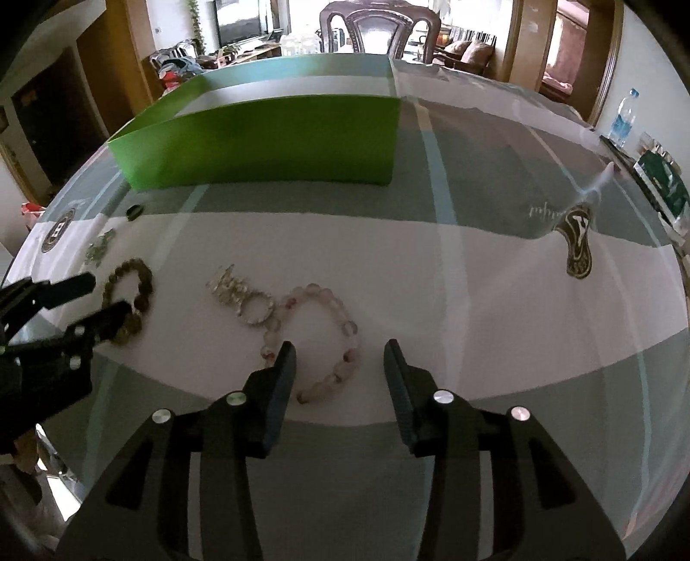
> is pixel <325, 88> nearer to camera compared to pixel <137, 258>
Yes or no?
No
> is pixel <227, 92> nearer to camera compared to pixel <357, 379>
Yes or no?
No
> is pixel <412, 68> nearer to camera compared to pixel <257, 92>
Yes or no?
No
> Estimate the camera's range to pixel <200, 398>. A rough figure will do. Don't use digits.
One hundred fifteen millimetres
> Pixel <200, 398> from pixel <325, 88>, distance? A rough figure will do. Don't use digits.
Three hundred forty-nine millimetres
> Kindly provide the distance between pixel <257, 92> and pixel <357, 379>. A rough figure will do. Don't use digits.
Three hundred sixty-nine millimetres
